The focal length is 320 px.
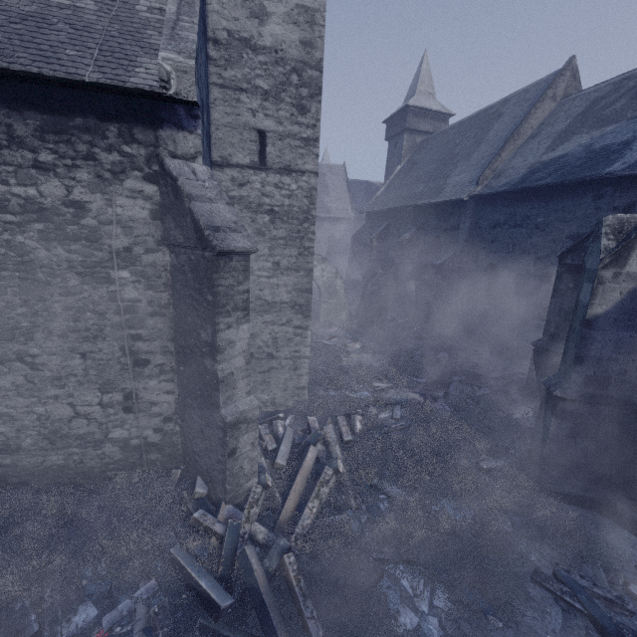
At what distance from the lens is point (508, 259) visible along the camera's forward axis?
1381cm

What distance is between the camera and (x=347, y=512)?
5.99 m

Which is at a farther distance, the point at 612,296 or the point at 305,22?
the point at 305,22

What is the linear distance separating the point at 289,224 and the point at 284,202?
534 mm

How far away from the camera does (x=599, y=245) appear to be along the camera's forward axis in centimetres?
552

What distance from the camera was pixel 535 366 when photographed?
9.18m

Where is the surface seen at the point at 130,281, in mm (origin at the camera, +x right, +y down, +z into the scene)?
(-3166, -630, 5375)

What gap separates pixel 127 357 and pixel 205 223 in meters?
3.02

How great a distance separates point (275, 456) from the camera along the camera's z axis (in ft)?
22.7

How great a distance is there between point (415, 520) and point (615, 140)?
13385 mm

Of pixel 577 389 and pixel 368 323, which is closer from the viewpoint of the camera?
pixel 577 389

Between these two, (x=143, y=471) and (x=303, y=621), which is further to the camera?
(x=143, y=471)

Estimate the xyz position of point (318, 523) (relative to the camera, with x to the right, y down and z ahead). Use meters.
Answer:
(0.01, 3.51, 5.47)

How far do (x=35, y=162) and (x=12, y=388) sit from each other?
12.0 feet

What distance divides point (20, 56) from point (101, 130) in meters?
1.04

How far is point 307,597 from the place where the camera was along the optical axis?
4.16m

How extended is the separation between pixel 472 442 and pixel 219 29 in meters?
10.9

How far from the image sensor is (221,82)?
695cm

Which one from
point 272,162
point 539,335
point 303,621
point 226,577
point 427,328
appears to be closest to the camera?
point 303,621

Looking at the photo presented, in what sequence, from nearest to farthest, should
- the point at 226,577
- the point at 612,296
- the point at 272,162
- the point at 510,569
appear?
the point at 226,577, the point at 510,569, the point at 612,296, the point at 272,162

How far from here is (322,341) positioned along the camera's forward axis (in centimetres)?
1512

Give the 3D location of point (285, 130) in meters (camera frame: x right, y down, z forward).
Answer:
(-0.79, -4.42, 7.50)

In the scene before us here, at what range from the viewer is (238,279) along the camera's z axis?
474 centimetres
